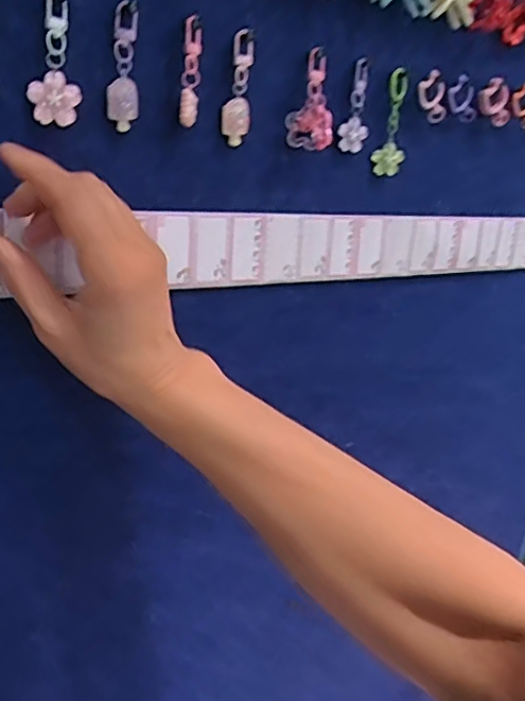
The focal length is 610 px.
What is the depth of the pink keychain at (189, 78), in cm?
37.2
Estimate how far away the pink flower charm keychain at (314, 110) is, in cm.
42.1
